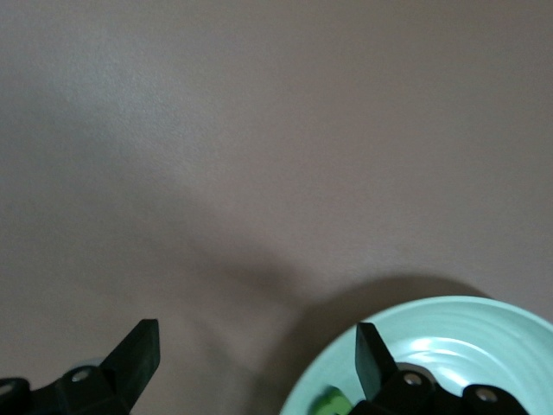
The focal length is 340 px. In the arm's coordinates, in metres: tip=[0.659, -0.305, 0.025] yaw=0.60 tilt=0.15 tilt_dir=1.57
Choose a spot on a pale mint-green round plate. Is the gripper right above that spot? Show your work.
Pale mint-green round plate: pixel (471, 341)
Spot straight below the gripper: (257, 319)
Error right in the picture ≈ 0.127 m
Error up in the picture ≈ -0.016 m
Picture right, in the arm's axes = (cos(yaw), sin(yaw)) = (cos(0.60), sin(0.60)) = (0.825, 0.565)
Picture up, in the arm's axes = (-sin(yaw), cos(yaw)) = (-0.565, 0.825)
Move = error right × picture right + error up × picture up = 0.127 × (0.825, 0.565) + (-0.016) × (-0.565, 0.825) = (0.114, 0.059) m
Target = tip + move = (0.659, -0.305) + (0.114, 0.059) = (0.773, -0.246) m
Length of the move = √(0.114² + 0.059²) = 0.128 m
Lined up (within 0.02 m)? 0.128 ≥ 0.02, so no
